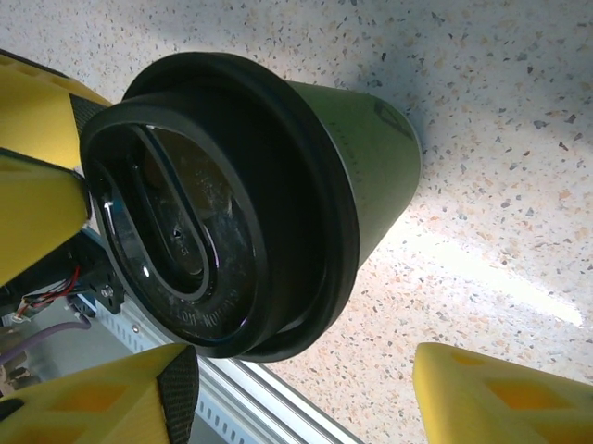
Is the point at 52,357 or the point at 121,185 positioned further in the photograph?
the point at 52,357

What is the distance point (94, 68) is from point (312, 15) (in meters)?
0.21

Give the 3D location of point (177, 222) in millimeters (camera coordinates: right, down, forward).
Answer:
(-31, -1, 93)

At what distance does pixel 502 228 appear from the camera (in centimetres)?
16.0

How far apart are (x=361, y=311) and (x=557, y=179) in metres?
0.12

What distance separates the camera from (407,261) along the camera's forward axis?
0.19 meters

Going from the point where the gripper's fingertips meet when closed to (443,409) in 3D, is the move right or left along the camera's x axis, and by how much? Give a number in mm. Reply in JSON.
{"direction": "right", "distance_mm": 29}

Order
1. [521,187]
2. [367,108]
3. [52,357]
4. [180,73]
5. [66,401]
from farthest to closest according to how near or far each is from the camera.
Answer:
[52,357]
[521,187]
[367,108]
[180,73]
[66,401]

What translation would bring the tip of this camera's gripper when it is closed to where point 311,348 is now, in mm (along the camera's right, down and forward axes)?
(8, 52, 162)

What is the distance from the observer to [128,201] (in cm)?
9.9

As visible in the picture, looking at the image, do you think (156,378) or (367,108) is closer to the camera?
(156,378)

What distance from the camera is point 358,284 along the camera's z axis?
21.3 cm

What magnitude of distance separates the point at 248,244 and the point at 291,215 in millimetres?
11

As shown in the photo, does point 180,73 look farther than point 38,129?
No

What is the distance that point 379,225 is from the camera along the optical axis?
11.3 cm

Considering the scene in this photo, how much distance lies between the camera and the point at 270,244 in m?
0.07

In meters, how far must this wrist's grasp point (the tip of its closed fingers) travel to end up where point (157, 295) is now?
0.05

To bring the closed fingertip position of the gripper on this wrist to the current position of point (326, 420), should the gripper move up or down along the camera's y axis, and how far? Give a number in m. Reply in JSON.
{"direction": "down", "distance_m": 0.110}

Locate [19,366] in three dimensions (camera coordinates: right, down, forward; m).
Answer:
(-0.402, 0.204, 0.519)

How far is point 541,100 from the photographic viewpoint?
138 mm

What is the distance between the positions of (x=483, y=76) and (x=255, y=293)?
0.13 meters

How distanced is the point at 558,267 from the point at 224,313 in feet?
0.47

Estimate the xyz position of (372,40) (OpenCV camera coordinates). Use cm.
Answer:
(3.4, -8.6, 16.6)

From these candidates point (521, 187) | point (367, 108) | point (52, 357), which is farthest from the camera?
point (52, 357)

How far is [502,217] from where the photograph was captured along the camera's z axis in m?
0.16

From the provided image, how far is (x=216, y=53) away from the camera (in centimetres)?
8.4

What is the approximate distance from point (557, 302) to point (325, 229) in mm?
136
